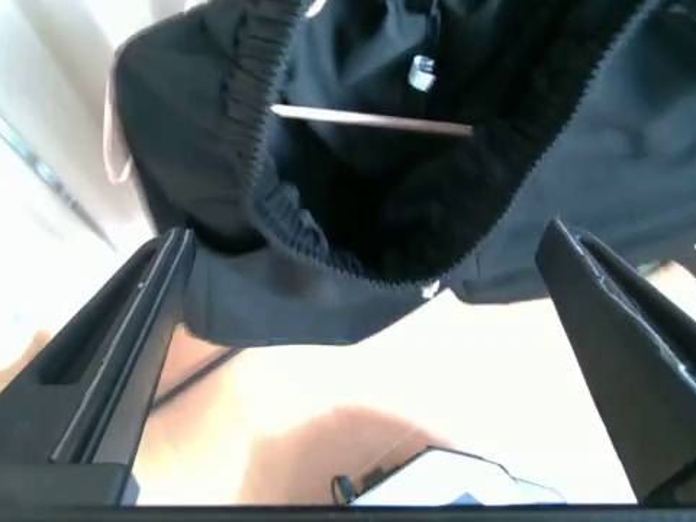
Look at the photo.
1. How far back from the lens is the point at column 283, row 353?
Approximately 1.31 m
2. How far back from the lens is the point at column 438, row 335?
Approximately 1.38 m
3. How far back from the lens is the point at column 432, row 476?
Approximately 0.99 m
